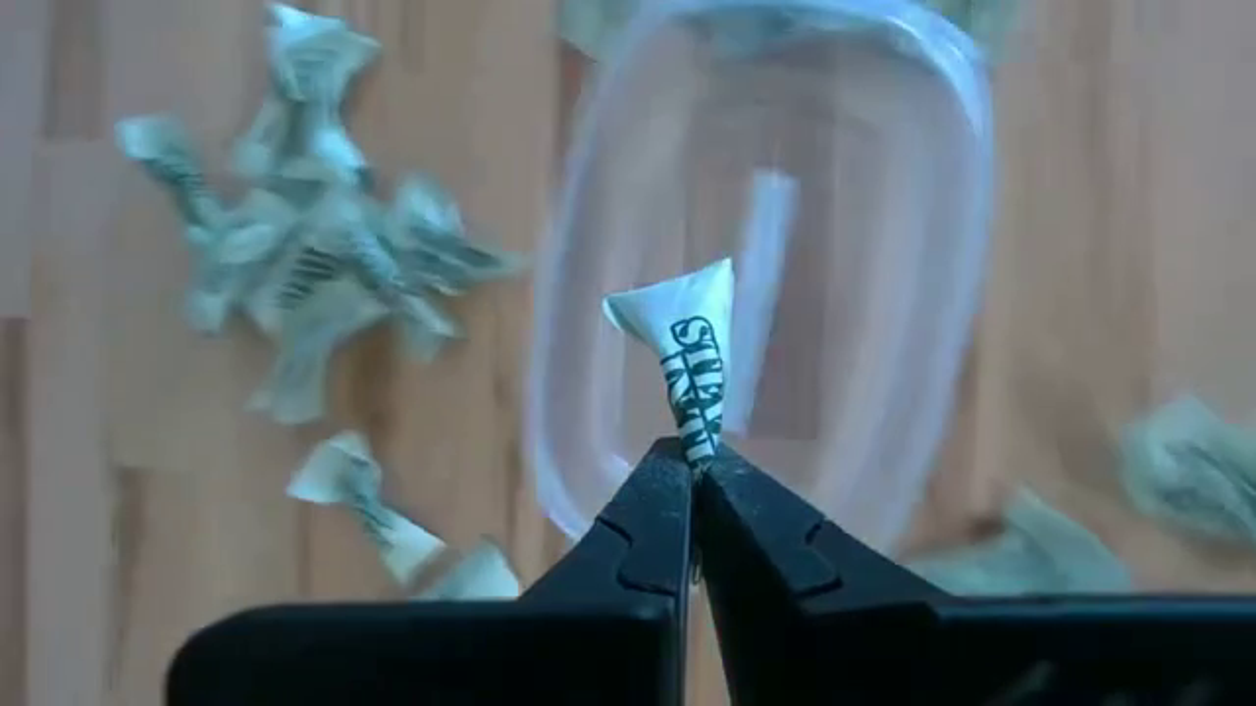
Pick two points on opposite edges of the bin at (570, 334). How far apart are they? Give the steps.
Real size ≈ 13.5 cm
Edges: (538, 259), (981, 281)
Apparent size = √((981 − 538)² + (281 − 259)²) = 444 px
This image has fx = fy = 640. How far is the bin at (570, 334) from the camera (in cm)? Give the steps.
Distance from the camera = focal length × real size ÷ apparent size = 640 × 13.5 ÷ 444 = 19.5 cm
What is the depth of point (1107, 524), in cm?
17.8
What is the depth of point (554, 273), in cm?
20.9
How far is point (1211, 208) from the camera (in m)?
0.171
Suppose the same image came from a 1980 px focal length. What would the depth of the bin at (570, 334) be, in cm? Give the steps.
Distance from the camera = focal length × real size ÷ apparent size = 1980 × 13.5 ÷ 444 = 60.2 cm
